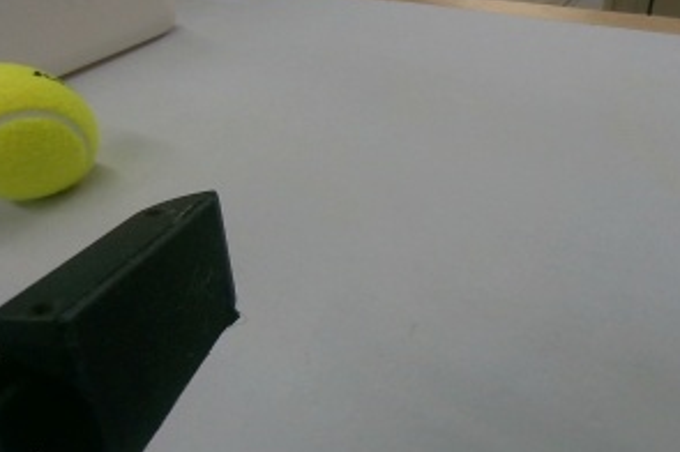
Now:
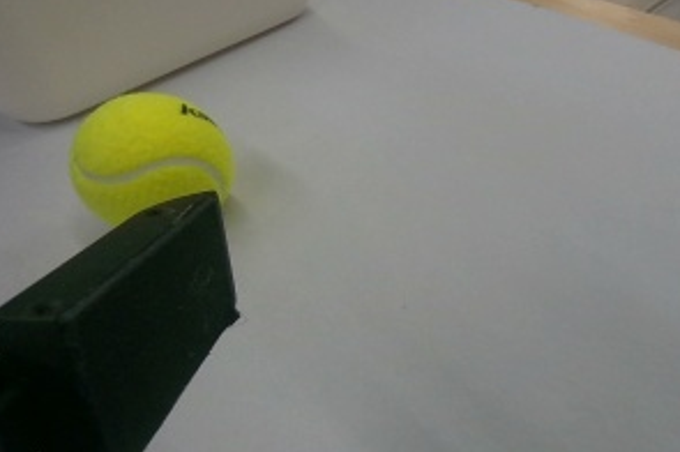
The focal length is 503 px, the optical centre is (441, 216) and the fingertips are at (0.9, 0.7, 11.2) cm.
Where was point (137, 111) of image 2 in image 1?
out of view
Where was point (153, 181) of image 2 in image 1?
[9, 131]
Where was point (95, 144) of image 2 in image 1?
out of view
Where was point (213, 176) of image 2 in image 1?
[73, 129]
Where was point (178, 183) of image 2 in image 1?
[34, 133]
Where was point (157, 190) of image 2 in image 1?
[15, 139]
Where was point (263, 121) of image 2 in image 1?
[135, 110]
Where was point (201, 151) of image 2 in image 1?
[58, 105]
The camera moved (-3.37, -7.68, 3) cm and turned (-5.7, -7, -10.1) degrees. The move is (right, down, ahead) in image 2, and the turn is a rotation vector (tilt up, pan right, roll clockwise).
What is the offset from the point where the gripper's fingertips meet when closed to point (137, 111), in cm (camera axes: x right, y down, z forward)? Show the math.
Same point in image 1: out of view, so can't triangulate
Estimated depth ≈ 20.9 cm
Right of the camera ≈ -12.8 cm
Down from the camera ≈ -4.4 cm
Offset = (right, down, depth) - fingertips = (-12.8, -4.4, 20.9) - (0.9, 0.7, 11.2) = (-13.7, -5.1, 9.7) cm
Between the fingers? no
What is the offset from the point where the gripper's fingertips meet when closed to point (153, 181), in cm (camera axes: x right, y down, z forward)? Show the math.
Same point in image 1: (9, 131)
Lens distortion: small
With the camera's turn undone = (9, 131) rotated by (5.7, 7, 10.1) degrees = (120, 23)
Shift in y = 23 - 181 = -158 px
Pixels from centre = 23 - 216 = -193 px
Depth = (focal length · move down - pixels from centre · move ahead) / shift = (503 · (-7.68) - (-193) · 3) / (-158) = (-3863.04 - (-579)) / (-158) = -3284.04 / (-158) = 20.8 cm
Right of the camera = (x - centre x) · depth / focal length = (153 - 441) · 20.8 / 503 = -11.9 cm
Down from the camera = (y - centre y) · depth / focal length = (181 - 216) · 20.8 / 503 = -1.4 cm
Offset = (right, down, depth) - fingertips = (-11.9, -1.4, 20.8) - (0.9, 0.7, 11.2) = (-12.8, -2.1, 9.6) cm
Between the fingers? no
